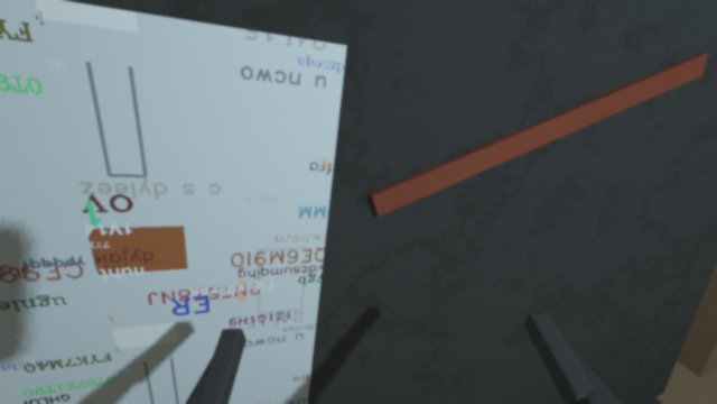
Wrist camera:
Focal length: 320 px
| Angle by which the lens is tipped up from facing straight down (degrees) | 32 |
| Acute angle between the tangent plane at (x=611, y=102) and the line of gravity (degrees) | 89 |
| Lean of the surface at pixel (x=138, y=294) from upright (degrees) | 90 |
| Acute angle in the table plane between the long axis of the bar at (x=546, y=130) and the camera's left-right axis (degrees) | 17 |
